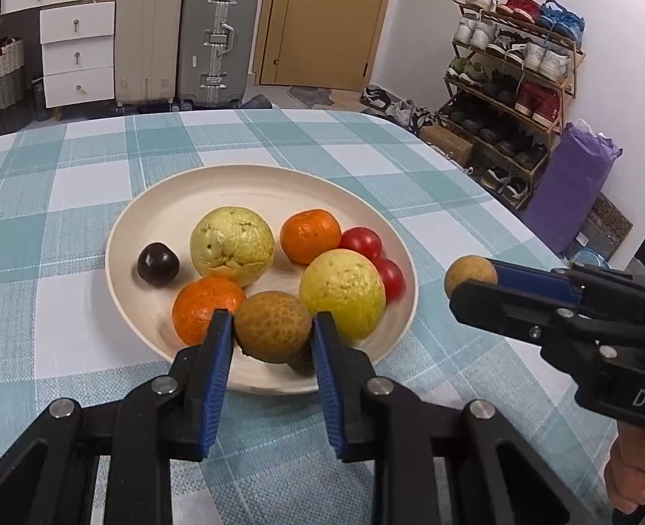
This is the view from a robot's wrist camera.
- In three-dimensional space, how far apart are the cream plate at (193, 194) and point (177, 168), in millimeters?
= 70
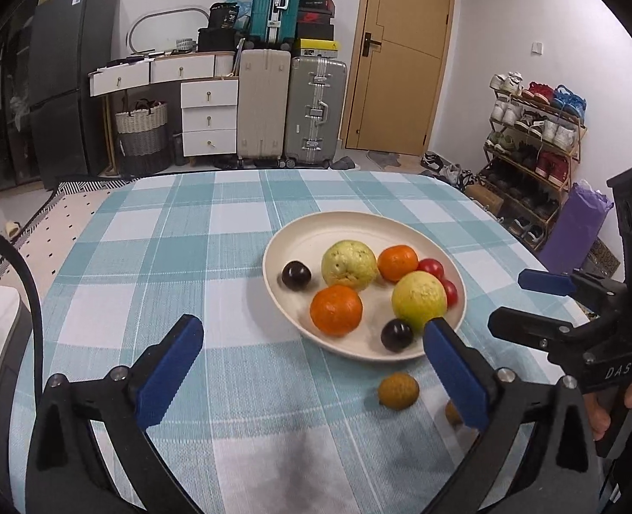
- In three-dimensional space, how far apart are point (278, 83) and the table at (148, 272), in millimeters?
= 1485
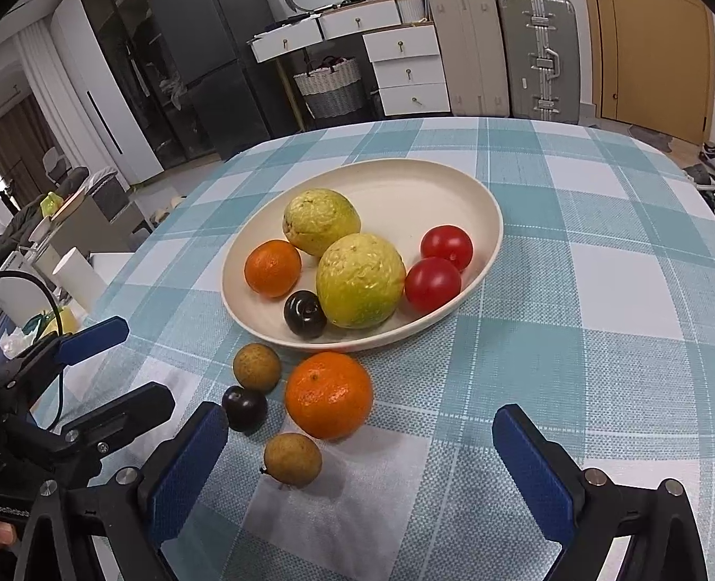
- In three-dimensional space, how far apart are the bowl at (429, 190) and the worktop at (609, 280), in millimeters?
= 156
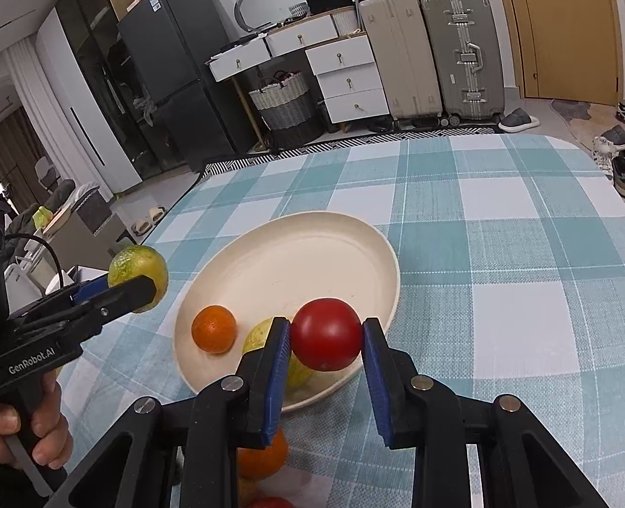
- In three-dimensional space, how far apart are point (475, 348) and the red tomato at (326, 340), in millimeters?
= 119
